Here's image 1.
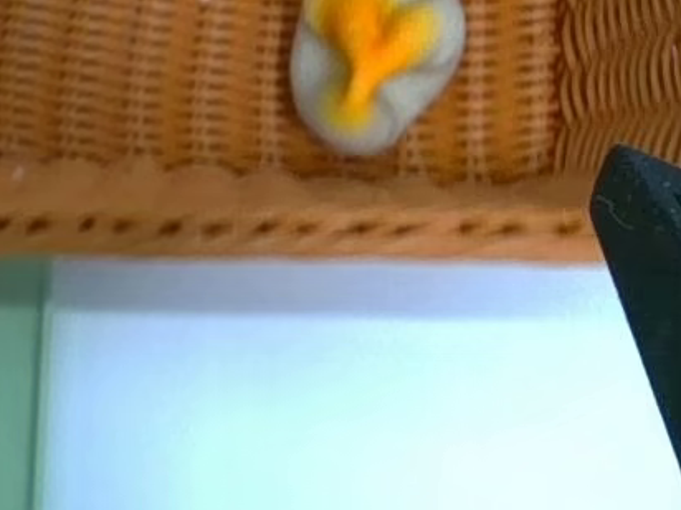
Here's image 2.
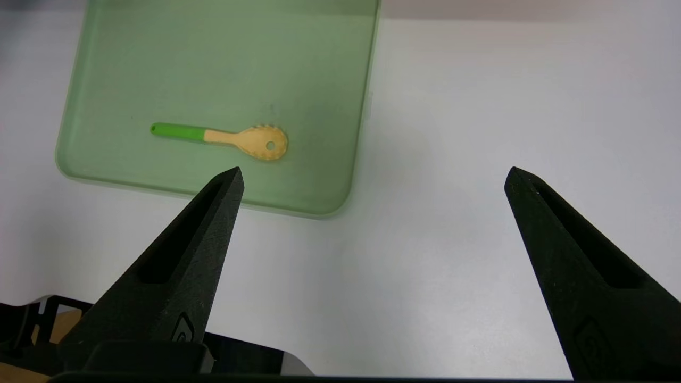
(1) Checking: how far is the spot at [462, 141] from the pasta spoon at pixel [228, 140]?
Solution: 0.249 meters
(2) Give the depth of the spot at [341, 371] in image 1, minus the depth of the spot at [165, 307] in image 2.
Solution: 0.321 meters
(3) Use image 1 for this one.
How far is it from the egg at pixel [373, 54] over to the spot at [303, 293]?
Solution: 0.092 meters
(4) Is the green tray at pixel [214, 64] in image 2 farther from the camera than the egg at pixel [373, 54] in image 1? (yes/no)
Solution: Yes
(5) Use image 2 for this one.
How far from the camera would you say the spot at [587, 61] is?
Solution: 0.337 meters
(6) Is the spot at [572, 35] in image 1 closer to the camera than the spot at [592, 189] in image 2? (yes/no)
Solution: No
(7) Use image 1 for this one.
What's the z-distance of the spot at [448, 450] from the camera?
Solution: 0.387 meters
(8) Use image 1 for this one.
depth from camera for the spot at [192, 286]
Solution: 0.387 meters
